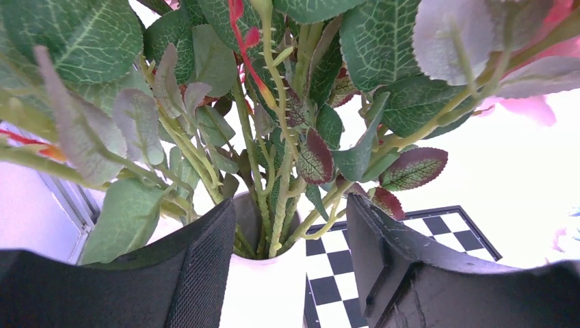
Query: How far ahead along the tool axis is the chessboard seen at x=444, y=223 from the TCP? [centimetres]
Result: ~15.9 cm
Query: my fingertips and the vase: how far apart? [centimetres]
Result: ~9.5 cm
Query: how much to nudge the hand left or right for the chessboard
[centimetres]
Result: right 24.8 cm
